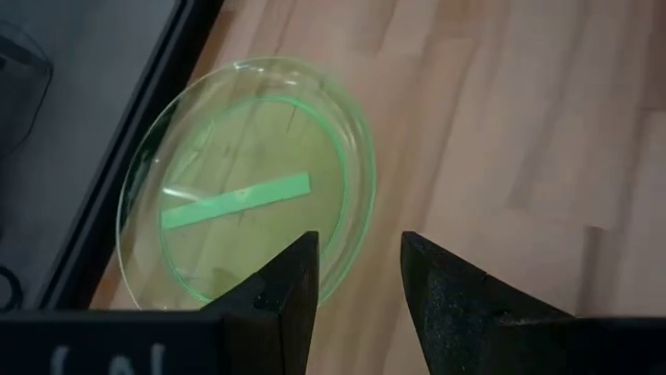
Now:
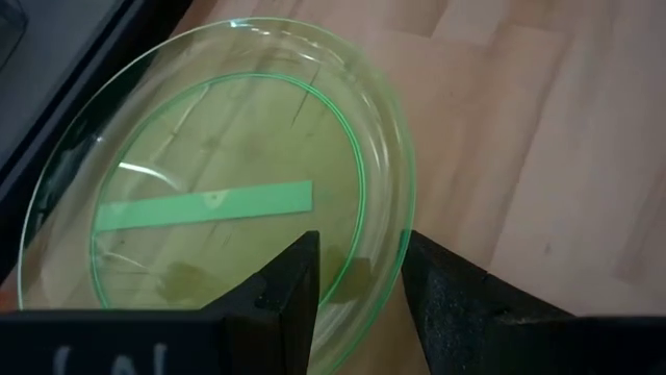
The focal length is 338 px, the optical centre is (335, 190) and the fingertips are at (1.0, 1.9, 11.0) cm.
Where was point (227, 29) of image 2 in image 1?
[232, 71]
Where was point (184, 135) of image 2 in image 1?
[212, 151]
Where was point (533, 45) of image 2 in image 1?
[449, 56]
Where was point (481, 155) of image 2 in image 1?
[417, 146]
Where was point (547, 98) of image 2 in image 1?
[459, 97]
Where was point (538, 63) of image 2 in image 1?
[453, 69]
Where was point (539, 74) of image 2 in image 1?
[454, 78]
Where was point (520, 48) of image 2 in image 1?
[441, 59]
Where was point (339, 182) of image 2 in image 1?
[326, 169]
